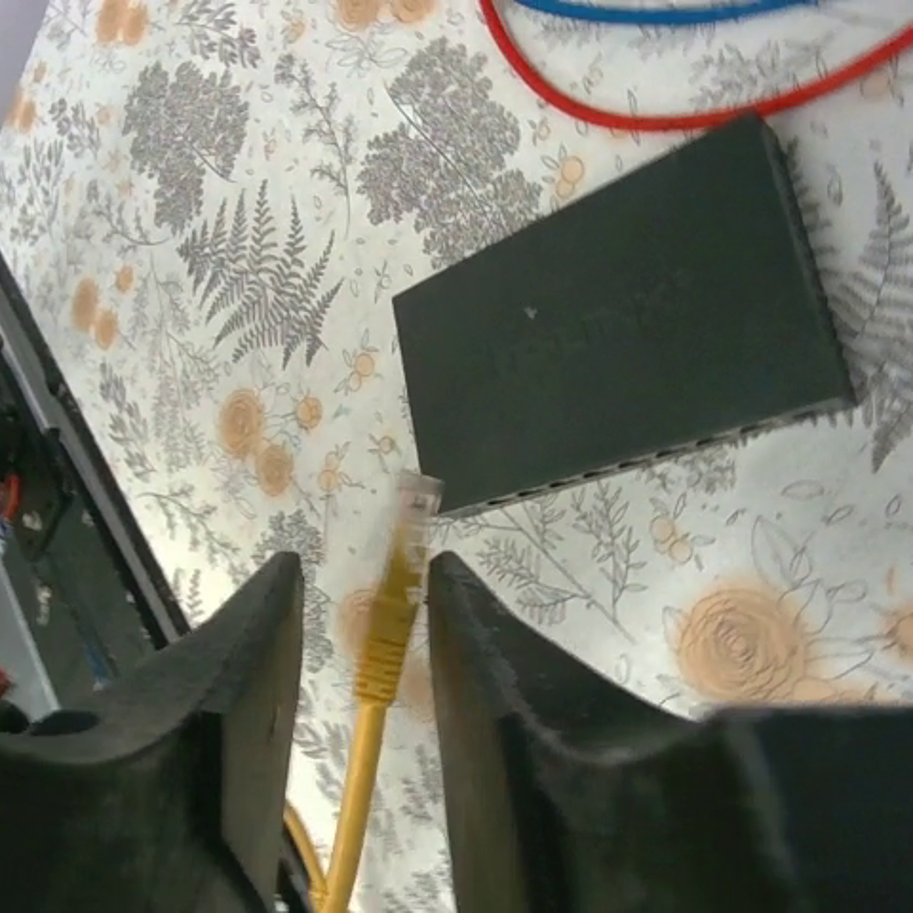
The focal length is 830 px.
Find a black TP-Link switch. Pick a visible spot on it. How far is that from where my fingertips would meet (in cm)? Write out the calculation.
Where the fingertips would meet: at (364, 567), depth: about 14.9 cm
Black TP-Link switch: at (621, 337), depth: about 28.8 cm
Ahead = object depth - fingertip depth = 28.8 - 14.9 = 13.9 cm
Right of the fingertips: about 8.9 cm
Down from the fingertips: about -6.3 cm
Total distance = sqrt(ahead^2 + right^2 + down^2) = sqrt(13.9^2 + 8.9^2 + (-6.3)^2) = 17.7 cm
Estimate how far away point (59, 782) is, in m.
0.04
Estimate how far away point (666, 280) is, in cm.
27.8
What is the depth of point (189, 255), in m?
0.52
